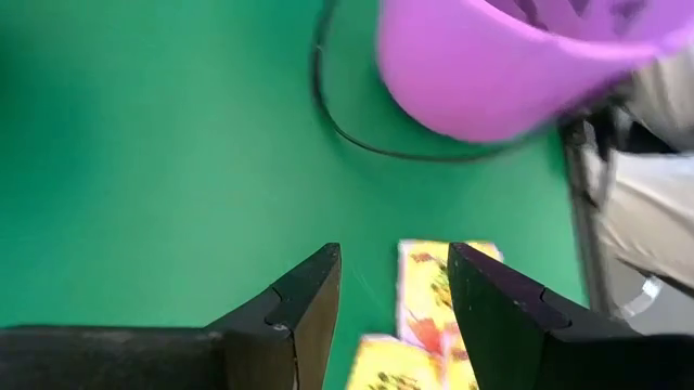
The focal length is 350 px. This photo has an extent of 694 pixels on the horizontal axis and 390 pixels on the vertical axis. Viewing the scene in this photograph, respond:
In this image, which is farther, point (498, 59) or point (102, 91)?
point (102, 91)

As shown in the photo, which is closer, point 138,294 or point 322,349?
point 322,349

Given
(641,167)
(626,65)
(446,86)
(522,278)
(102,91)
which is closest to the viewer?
(522,278)

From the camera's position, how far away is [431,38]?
18.9cm

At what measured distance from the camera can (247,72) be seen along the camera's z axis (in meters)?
0.281

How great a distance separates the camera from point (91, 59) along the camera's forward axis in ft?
0.865

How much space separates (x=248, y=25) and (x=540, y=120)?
0.239 meters

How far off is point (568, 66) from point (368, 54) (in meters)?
0.176

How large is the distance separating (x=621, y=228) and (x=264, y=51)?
514mm

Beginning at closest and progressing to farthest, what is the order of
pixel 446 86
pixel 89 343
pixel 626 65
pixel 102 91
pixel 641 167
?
pixel 89 343, pixel 626 65, pixel 446 86, pixel 102 91, pixel 641 167

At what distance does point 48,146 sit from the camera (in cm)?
24.0

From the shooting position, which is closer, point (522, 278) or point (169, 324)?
point (522, 278)

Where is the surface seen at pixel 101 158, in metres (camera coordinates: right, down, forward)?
(-0.174, -0.028, 0.243)

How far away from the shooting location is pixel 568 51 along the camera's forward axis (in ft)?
0.513

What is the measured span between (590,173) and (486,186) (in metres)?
0.098

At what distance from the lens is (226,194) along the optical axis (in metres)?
0.250

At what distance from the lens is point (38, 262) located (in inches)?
8.63

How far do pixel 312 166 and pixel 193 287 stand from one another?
0.385 ft

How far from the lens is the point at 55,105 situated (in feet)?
0.817

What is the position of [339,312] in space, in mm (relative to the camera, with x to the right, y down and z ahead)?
(-7, 78, 239)

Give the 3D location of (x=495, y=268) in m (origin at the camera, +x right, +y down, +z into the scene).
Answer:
(0.035, 0.017, 0.084)

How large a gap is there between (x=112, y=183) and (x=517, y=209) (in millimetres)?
303

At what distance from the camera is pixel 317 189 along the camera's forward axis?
0.857 ft
